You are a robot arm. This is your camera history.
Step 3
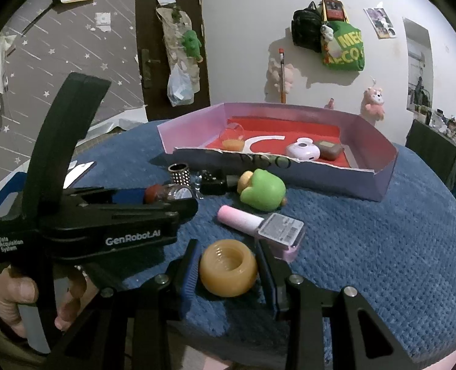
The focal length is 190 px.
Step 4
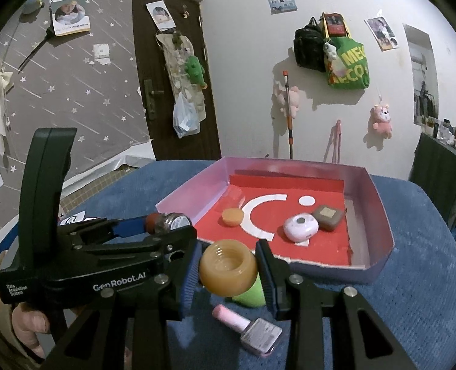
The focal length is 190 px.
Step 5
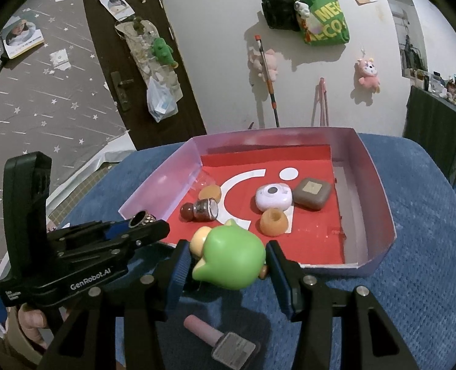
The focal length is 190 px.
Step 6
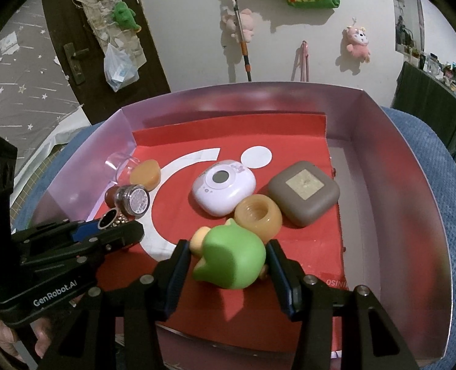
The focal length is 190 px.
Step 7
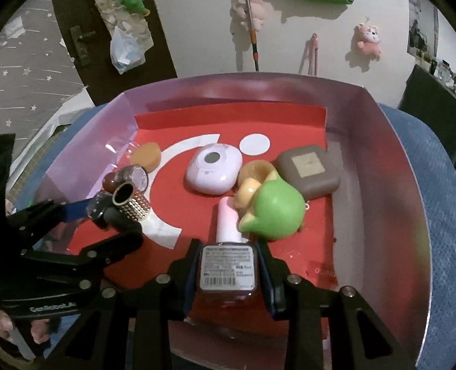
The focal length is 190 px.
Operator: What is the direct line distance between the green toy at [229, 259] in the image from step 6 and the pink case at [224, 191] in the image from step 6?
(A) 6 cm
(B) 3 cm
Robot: A
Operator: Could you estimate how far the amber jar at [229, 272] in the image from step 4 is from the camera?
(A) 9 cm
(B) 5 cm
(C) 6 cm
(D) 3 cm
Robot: A
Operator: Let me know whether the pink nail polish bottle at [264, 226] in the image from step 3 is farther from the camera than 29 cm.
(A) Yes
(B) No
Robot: B
